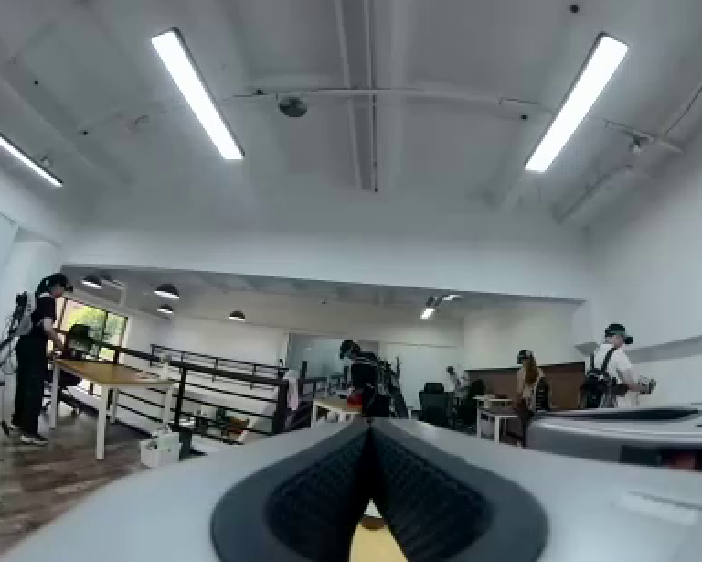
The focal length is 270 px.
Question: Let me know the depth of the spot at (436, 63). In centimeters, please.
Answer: 193.9 cm.

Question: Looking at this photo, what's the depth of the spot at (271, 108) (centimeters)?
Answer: 267.5 cm.

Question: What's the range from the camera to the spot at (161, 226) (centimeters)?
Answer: 368.0 cm.

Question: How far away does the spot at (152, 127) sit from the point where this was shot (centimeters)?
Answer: 291.9 cm.

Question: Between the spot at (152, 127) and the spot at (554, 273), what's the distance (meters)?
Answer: 5.463 m.

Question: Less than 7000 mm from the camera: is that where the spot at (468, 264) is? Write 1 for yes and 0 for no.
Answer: 1

